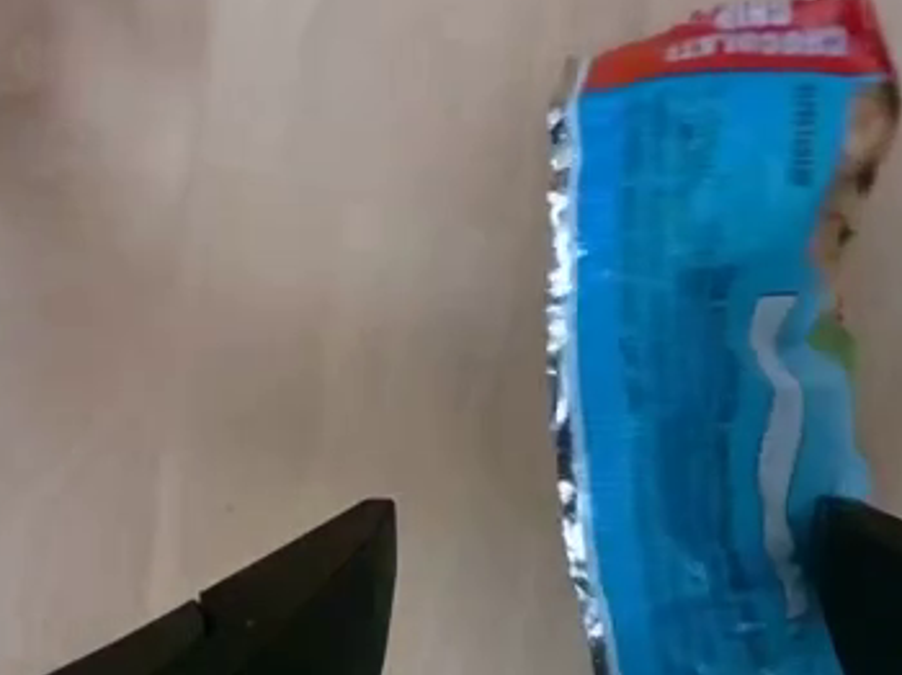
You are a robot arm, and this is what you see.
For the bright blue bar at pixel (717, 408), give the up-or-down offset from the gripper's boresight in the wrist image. Move 2.3 cm up.
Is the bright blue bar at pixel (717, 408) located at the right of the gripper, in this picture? Yes.
